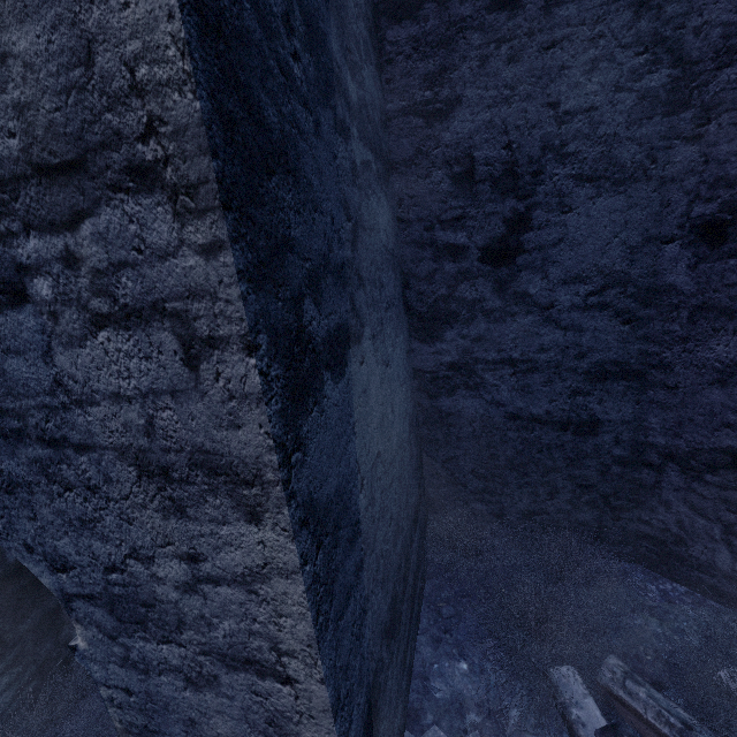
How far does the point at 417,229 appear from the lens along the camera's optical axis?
3.08 m

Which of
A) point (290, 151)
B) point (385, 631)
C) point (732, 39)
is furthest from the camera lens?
point (732, 39)

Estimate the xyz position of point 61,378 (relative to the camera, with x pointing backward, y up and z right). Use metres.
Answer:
(-1.20, -0.03, -1.00)

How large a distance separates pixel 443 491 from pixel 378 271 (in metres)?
2.40

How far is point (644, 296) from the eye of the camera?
279 centimetres

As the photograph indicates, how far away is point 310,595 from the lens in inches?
47.8

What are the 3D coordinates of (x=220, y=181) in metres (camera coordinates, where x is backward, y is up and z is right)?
(-0.89, 0.45, -0.36)

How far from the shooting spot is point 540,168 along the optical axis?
2.73m

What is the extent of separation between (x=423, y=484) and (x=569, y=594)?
55.9 inches

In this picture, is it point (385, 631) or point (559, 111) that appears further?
point (559, 111)

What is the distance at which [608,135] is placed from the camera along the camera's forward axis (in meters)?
2.57

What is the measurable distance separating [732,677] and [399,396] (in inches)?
102

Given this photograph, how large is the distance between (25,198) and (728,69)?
11.8ft

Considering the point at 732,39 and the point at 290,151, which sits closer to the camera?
the point at 290,151

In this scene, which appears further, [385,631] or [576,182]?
[576,182]

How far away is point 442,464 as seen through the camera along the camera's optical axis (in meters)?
3.63

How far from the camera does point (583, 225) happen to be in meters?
2.76

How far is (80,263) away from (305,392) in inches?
29.4

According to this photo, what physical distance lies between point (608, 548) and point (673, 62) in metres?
3.69

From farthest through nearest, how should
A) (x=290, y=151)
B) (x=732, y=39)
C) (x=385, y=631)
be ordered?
(x=732, y=39) > (x=385, y=631) > (x=290, y=151)

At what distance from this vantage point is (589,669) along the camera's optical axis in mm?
2484

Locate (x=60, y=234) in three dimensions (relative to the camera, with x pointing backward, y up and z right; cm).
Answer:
(-104, 38, -87)

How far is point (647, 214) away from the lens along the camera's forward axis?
2.64 m
